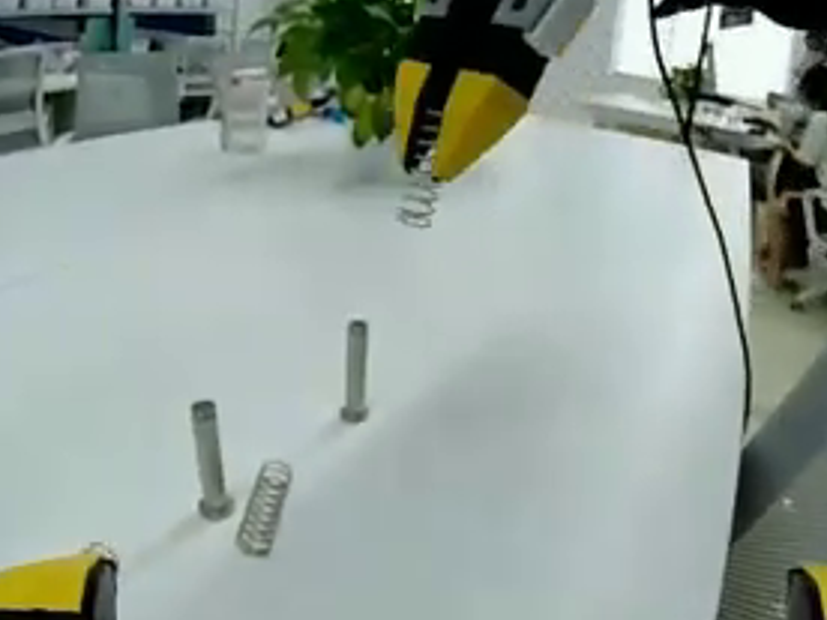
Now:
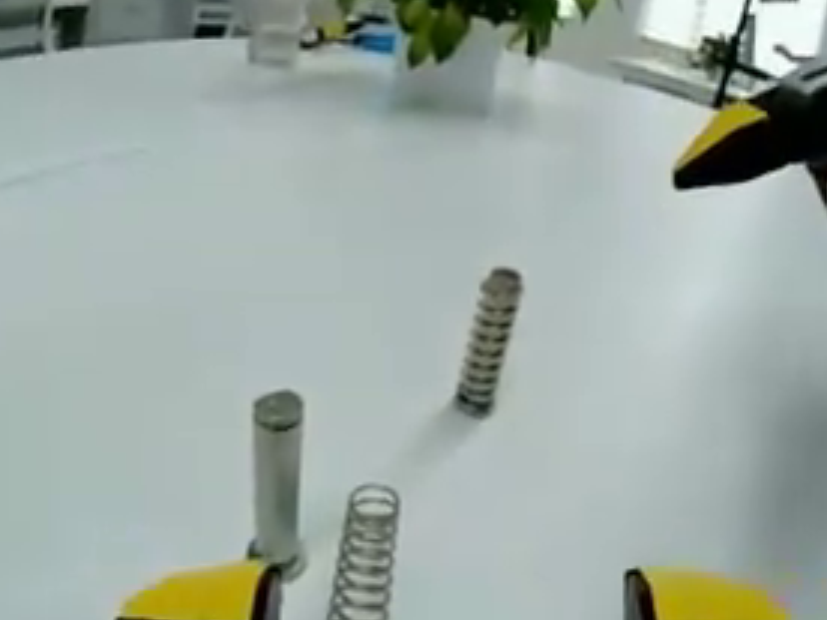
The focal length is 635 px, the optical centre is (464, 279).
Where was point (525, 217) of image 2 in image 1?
[449, 267]
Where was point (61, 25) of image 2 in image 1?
[52, 109]
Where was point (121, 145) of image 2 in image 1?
[114, 238]
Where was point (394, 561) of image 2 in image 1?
[282, 510]
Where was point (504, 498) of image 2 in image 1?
[365, 473]
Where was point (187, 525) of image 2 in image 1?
[161, 491]
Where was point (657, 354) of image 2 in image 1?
[515, 375]
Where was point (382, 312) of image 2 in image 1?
[304, 358]
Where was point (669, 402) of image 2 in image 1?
[512, 409]
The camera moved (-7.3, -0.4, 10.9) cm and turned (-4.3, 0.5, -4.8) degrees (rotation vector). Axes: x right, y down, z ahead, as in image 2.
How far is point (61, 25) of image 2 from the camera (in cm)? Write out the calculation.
Match in image 1: (52, 109)
Lens distortion: too large to triangulate
Depth ≈ 240.8 cm
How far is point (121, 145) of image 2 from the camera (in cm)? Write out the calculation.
Match in image 1: (114, 238)
Lens distortion: too large to triangulate
Depth ≈ 46.8 cm
